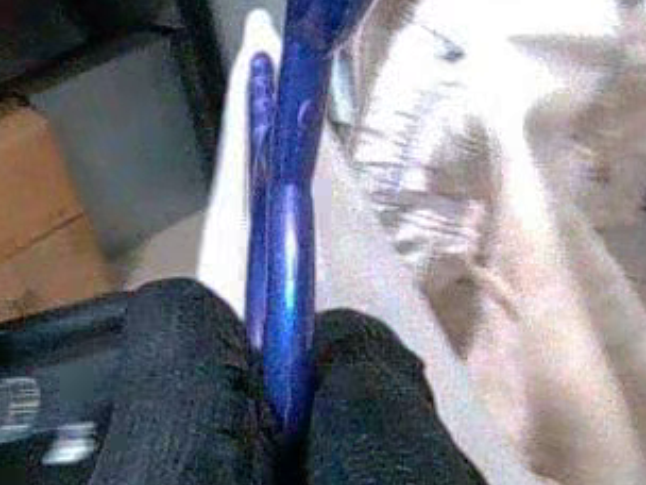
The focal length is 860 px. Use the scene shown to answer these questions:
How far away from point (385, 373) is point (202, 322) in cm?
1.8

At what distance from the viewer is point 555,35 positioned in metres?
0.469

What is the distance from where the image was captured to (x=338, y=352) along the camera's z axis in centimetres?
8.4

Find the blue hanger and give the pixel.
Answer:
[309, 75]

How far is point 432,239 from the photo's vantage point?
516 millimetres

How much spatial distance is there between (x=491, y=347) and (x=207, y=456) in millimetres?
503

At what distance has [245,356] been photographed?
7.9cm

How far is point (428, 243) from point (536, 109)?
10.5 centimetres

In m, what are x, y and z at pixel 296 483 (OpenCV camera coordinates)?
(-0.002, 0.020, 0.071)

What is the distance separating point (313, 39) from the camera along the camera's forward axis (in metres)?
0.081

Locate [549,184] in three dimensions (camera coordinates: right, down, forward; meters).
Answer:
(0.112, -0.030, 0.456)

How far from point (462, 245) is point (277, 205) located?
427 mm

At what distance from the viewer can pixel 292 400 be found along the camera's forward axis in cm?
7.7

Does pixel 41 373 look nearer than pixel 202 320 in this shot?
No

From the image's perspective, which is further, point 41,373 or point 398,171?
point 398,171

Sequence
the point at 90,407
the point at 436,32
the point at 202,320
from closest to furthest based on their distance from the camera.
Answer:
the point at 202,320 < the point at 90,407 < the point at 436,32

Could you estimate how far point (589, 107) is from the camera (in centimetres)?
51.7

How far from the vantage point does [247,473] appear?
6.4 centimetres
